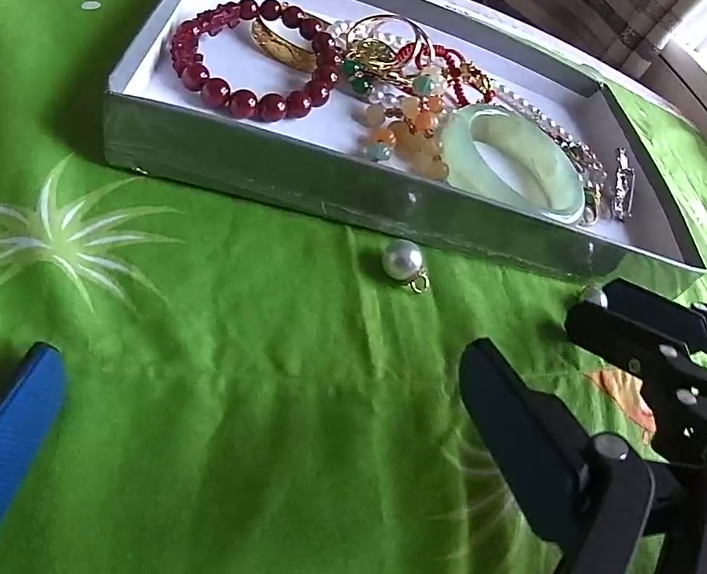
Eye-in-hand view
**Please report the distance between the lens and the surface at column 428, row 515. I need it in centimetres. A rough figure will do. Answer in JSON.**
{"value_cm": 13}

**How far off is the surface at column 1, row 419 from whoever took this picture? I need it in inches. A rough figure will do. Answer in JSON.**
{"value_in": 3}

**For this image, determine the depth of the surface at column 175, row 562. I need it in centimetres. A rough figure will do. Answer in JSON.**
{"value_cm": 10}

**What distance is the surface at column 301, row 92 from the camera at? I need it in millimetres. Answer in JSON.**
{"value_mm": 185}

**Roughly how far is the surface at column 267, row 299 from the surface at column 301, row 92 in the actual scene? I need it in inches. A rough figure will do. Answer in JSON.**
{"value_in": 4}

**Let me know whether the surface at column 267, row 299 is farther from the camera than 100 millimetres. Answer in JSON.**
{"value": true}

